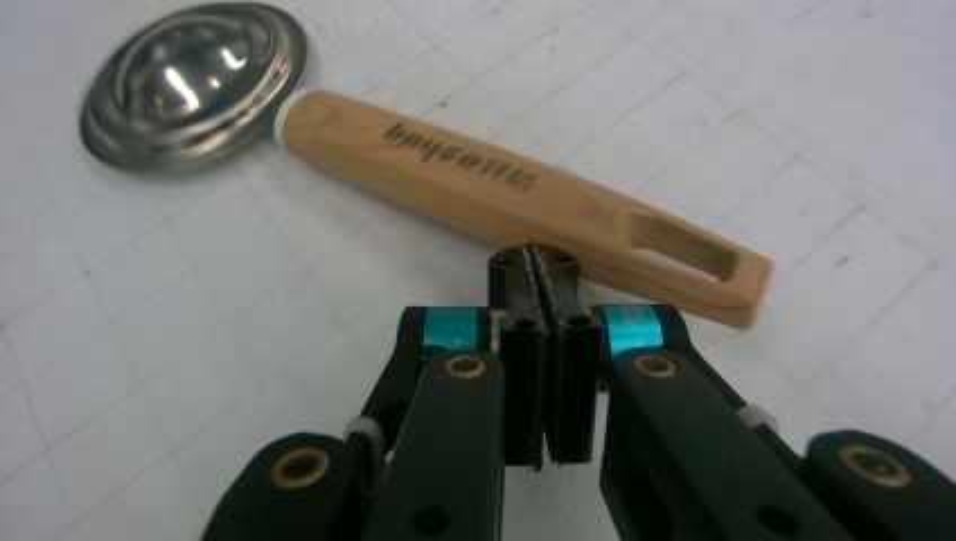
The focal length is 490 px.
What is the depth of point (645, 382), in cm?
6.7
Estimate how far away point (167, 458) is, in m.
0.111
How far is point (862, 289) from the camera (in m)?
0.114
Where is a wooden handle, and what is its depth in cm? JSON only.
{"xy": [519, 197], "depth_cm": 11.0}
